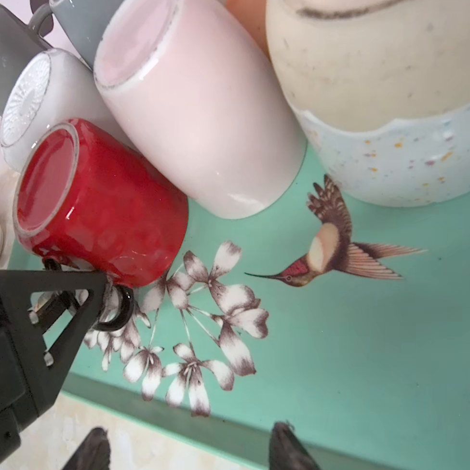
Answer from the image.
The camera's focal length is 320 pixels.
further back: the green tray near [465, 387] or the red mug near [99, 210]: the red mug
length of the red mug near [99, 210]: 11.2 centimetres
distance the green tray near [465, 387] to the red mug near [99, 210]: 18.5 centimetres
